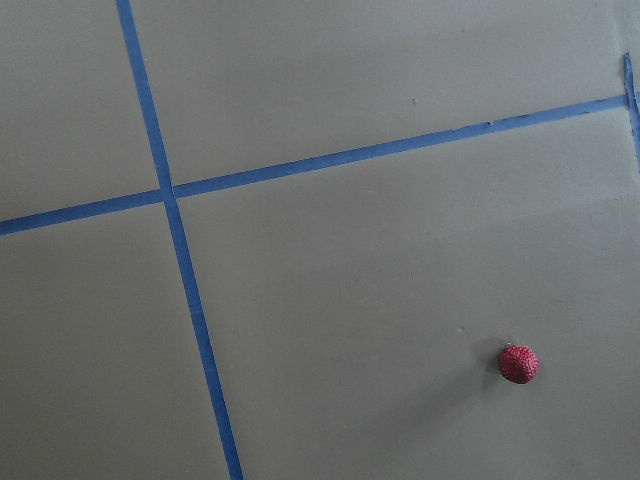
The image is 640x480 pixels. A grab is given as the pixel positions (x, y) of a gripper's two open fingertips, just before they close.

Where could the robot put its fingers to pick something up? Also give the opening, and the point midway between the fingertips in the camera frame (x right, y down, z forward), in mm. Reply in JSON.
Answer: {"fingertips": [[502, 390], [524, 332]], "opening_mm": 51, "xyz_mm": [160, 99, 386]}

